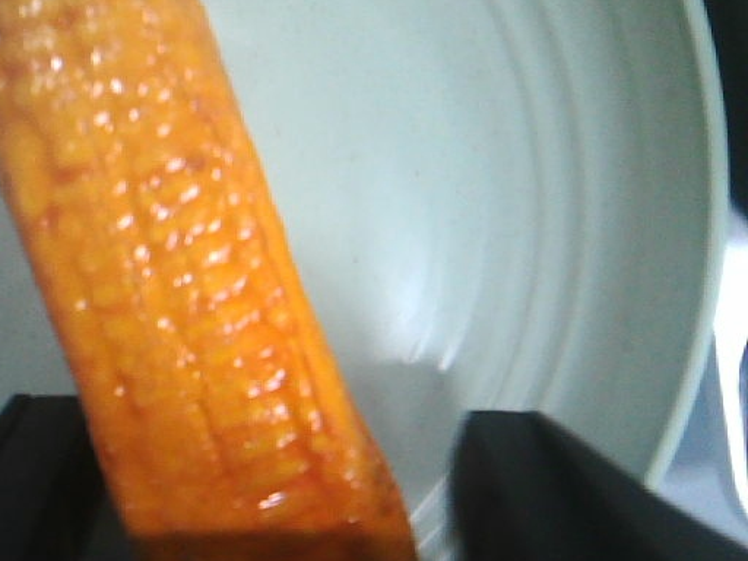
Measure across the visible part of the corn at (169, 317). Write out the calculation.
Physical span ≈ 3.2 cm
Endpoints: (68, 359), (294, 267)
Apparent span = sqrt((294 - 68)^2 + (359 - 267)^2) = 244 px
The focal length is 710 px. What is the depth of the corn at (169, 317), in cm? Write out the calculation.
Depth = focal length * physical span / apparent span = 710 * 3.2 / 244 = 9.3 cm
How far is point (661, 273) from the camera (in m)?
0.12
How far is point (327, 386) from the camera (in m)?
0.10
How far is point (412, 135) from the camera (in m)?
0.14
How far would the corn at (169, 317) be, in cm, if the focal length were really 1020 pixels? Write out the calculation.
Depth = focal length * physical span / apparent span = 1020 * 3.2 / 244 = 13.4 cm
